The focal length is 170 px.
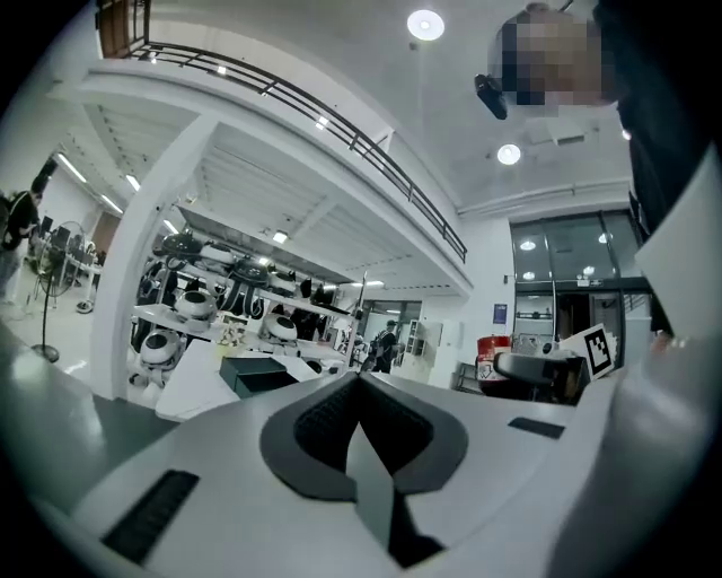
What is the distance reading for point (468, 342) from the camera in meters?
3.41

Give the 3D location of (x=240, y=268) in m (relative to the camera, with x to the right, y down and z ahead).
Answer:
(-0.875, -0.177, 1.136)

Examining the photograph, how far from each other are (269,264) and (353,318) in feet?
3.69

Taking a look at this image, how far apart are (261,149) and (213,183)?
66.08 inches

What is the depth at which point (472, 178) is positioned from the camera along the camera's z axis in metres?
3.31

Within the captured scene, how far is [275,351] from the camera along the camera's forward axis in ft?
4.08

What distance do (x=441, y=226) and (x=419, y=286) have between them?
195.2 cm

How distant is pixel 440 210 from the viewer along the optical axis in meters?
3.73

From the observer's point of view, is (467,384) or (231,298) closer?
(231,298)

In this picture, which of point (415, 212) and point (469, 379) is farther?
point (469, 379)

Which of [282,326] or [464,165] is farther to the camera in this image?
[464,165]

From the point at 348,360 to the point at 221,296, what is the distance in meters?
1.29

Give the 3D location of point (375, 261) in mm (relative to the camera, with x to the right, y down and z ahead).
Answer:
(401, -694, 3856)

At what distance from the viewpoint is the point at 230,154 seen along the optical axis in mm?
1458

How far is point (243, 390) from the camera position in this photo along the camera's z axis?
17.87 inches

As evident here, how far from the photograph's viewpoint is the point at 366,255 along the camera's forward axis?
3.67 meters

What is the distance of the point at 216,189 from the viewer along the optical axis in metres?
2.14

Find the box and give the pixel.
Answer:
[262,374]
